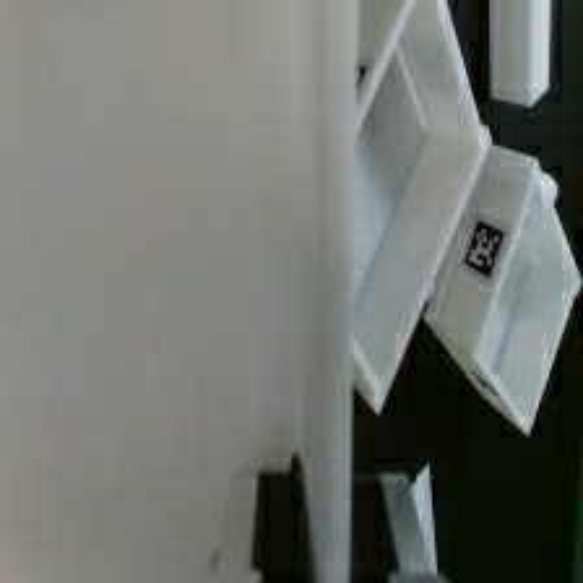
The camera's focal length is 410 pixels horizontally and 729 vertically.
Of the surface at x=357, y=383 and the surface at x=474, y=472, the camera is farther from the surface at x=474, y=472.
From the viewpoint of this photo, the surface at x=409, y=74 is 25.1 centimetres away.
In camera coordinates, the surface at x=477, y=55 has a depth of 28.7 centimetres.
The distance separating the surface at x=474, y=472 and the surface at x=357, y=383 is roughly 20.9 centimetres.
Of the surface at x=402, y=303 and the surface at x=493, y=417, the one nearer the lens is the surface at x=402, y=303.
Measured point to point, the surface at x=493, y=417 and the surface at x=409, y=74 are 22.4 centimetres apart.
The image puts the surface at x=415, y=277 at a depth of 24.2 centimetres.
